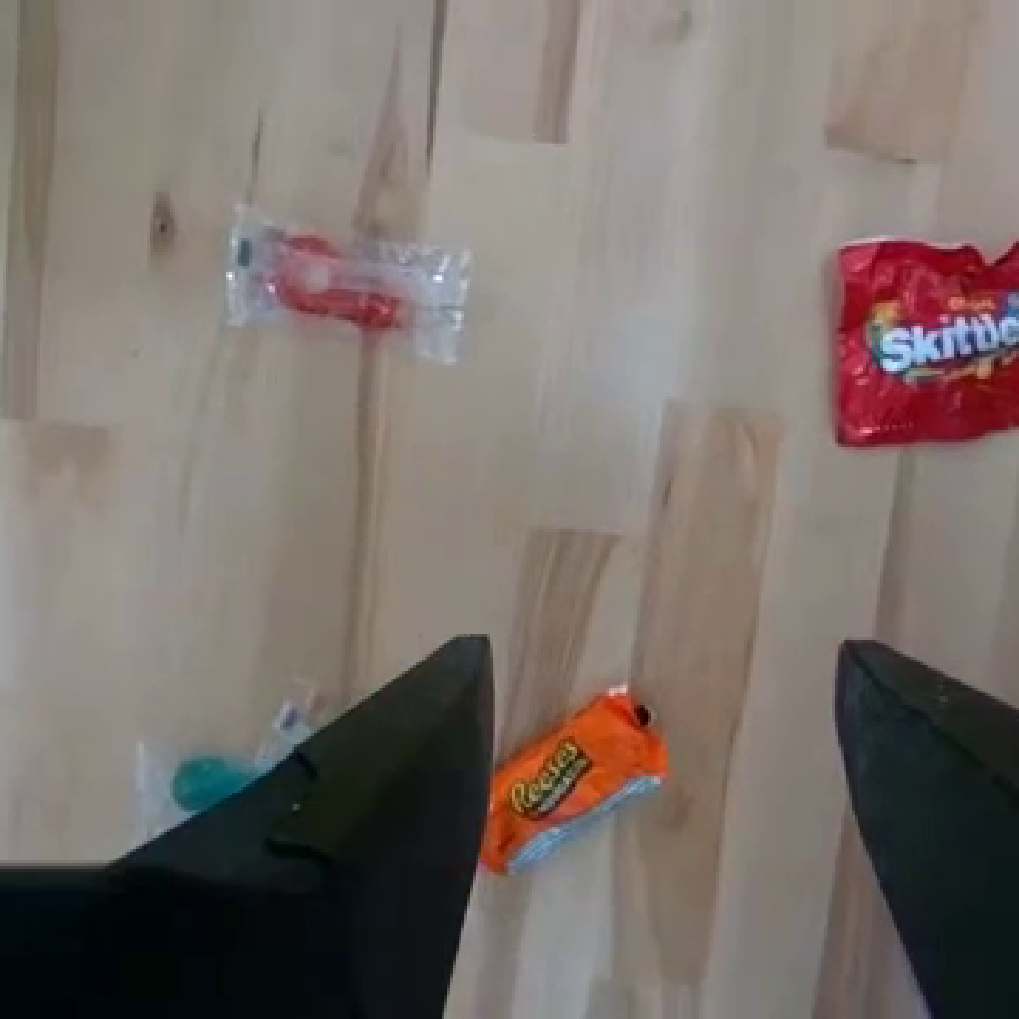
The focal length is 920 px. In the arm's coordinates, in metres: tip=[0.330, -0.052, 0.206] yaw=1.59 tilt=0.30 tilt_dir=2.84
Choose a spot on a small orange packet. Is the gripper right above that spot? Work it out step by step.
Small orange packet: at (593, 765)
Spot straight below the gripper: (558, 532)
Gap right in the image: about 0.011 m
Gap up in the image: about -0.079 m
Image right, in the arm's axes = (cos(yaw), sin(yaw)) = (cos(1.59), sin(1.59)) = (-0.019, 1.000)
Image up, in the arm's axes = (-sin(yaw), cos(yaw)) = (-1.000, -0.019)
Move = gap right * image right + gap up * image up = 0.011 * (-0.019, 1.000) + (-0.079) * (-1.000, -0.019) = (0.079, 0.013) m
Target = tip + move = (0.330, -0.052) + (0.079, 0.013) = (0.409, -0.039) m
Distance to move = sqrt(0.079^2 + 0.013^2) = 0.080 m
Lined up (within 0.02 m)? 0.080 >= 0.02, so no
